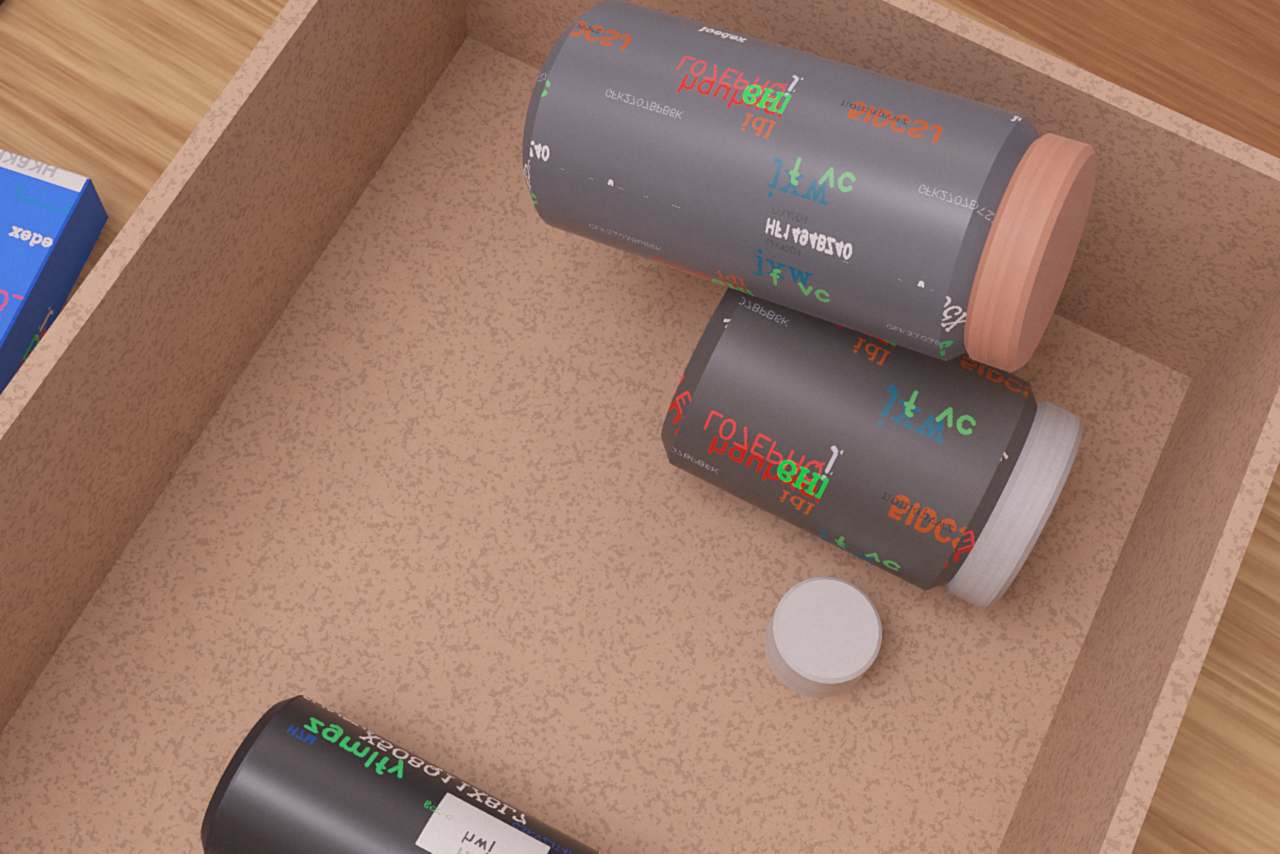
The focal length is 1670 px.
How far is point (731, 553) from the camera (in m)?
0.544
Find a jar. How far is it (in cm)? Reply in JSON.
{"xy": [808, 182], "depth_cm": 44.4}
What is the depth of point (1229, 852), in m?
0.521
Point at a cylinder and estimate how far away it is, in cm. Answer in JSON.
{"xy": [822, 637], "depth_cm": 51.2}
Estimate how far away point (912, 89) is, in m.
0.455
